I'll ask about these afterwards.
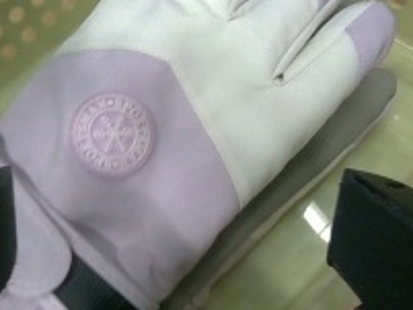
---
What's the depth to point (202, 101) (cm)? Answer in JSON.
{"estimate_cm": 16.3}
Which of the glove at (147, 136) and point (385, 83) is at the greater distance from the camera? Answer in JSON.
{"estimate": "point (385, 83)"}
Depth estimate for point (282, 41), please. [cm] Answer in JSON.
{"estimate_cm": 17.2}
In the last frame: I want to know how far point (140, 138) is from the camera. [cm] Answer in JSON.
{"estimate_cm": 15.6}
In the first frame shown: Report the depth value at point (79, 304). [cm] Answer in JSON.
{"estimate_cm": 13.6}
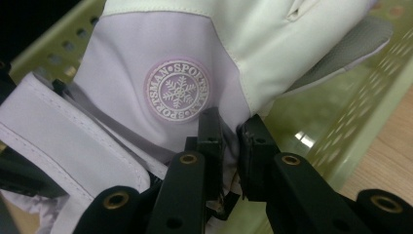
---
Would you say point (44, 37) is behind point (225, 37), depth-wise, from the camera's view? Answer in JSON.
{"estimate": true}
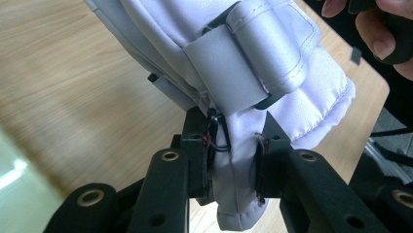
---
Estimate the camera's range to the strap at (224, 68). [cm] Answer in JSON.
{"estimate_cm": 7.6}
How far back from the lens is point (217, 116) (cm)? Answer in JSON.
{"estimate_cm": 8.4}
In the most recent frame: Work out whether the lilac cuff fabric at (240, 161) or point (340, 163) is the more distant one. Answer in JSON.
{"estimate": "point (340, 163)"}
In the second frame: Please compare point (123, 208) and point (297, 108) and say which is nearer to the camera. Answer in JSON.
{"estimate": "point (123, 208)"}
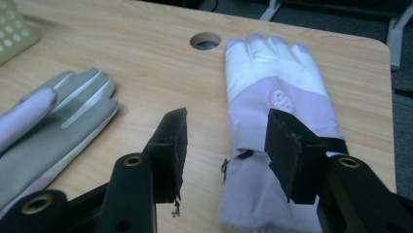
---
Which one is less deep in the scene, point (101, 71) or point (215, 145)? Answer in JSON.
{"estimate": "point (215, 145)"}
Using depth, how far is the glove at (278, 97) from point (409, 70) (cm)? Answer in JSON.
{"estimate_cm": 132.6}
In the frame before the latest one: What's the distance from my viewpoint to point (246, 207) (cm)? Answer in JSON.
{"estimate_cm": 9.4}
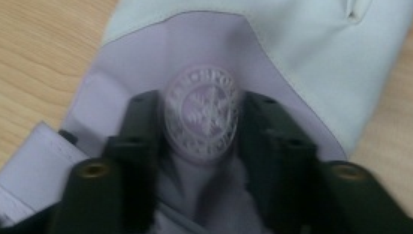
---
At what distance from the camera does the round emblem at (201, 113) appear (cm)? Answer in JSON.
{"estimate_cm": 9.0}
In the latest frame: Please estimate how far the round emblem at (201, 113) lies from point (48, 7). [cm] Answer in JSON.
{"estimate_cm": 16.6}
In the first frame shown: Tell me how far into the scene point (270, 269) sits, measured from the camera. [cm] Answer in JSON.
{"estimate_cm": 19.9}
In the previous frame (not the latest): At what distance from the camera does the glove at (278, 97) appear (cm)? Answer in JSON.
{"estimate_cm": 20.4}
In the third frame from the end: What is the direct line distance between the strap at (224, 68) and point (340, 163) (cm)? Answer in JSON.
{"estimate_cm": 31.6}
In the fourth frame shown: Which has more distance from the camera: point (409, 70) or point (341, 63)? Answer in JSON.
{"estimate": "point (409, 70)"}
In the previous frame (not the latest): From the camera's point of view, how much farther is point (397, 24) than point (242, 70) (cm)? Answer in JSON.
{"estimate_cm": 98.1}
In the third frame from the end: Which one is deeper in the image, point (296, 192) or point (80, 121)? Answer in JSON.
{"estimate": "point (80, 121)"}
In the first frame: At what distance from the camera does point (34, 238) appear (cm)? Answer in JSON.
{"estimate_cm": 13.9}
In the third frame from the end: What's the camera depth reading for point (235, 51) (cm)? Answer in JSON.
{"estimate_cm": 7.4}
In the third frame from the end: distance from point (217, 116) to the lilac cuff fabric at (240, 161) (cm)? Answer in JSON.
{"estimate_cm": 2.0}
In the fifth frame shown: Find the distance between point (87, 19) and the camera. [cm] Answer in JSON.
{"estimate_cm": 19.6}
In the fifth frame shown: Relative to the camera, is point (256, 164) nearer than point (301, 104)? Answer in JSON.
{"estimate": true}
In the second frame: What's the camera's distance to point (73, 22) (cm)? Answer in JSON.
{"estimate_cm": 16.6}
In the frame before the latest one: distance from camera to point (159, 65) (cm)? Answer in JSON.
{"estimate_cm": 30.6}
